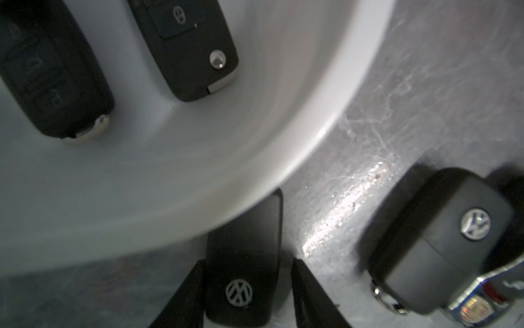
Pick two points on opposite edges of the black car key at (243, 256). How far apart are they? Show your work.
Actual size ≈ 3.2 cm
Edge pixels: (206, 254), (279, 259)
Apparent size = √((279 − 206)² + (259 − 254)²) = 73 px
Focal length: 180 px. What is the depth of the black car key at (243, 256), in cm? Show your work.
Distance from the camera = focal length × actual size / apparent size = 180 × 3.2 / 73 = 7.9 cm
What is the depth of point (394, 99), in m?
0.091
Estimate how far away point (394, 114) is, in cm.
9.2
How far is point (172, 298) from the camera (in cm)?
6.9
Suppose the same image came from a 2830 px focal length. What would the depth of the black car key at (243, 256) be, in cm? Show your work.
Distance from the camera = focal length × actual size / apparent size = 2830 × 3.2 / 73 = 124.1 cm
